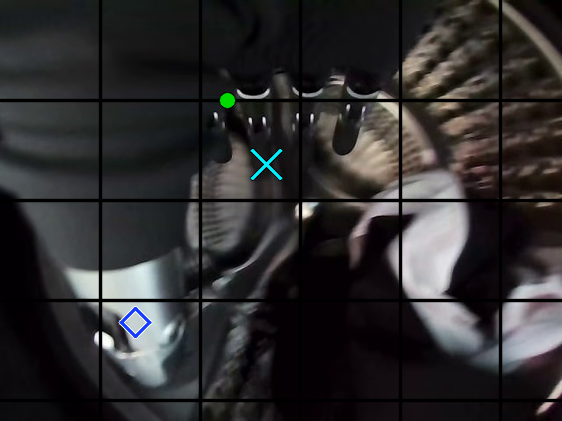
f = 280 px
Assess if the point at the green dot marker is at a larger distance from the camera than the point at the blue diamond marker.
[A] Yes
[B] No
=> B
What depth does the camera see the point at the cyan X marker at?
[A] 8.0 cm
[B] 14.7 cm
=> B
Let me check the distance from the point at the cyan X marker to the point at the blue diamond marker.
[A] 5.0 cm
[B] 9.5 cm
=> B
